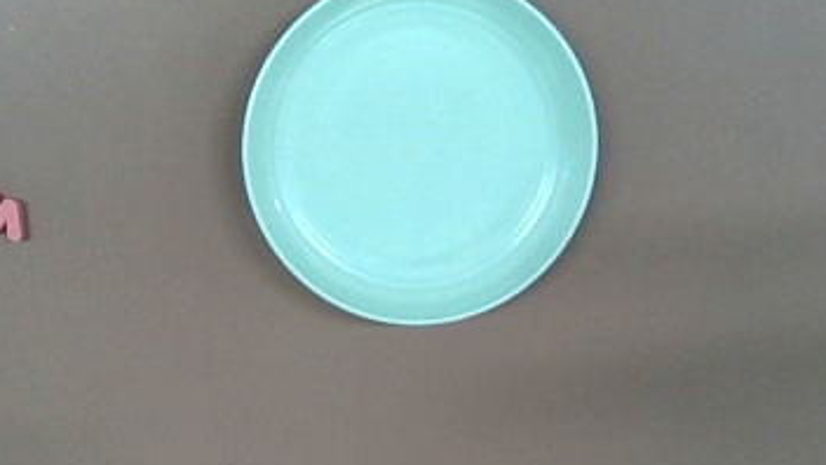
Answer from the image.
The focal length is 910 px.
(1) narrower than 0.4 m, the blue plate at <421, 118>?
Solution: Yes.
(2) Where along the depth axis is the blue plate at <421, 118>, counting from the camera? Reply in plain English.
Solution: In camera coordinates, the blue plate at <421, 118> has a depth of 52 cm.
